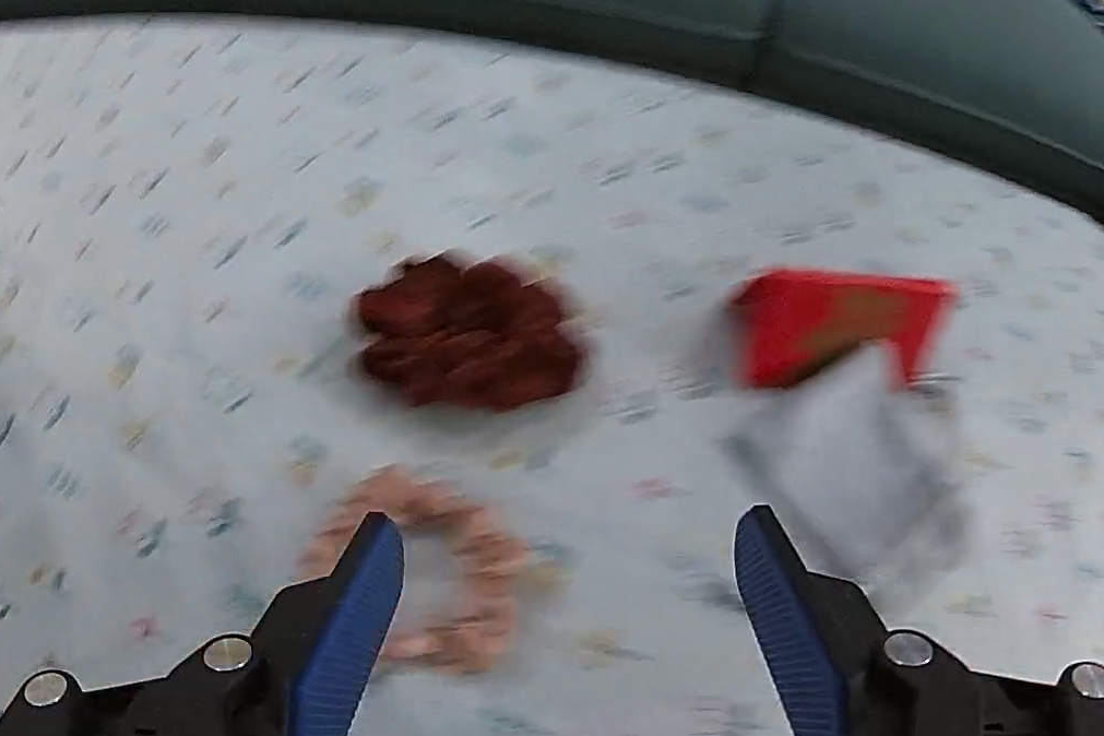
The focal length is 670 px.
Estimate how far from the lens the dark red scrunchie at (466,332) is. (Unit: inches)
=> ~10.0 inches
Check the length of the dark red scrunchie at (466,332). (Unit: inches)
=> ~3.4 inches
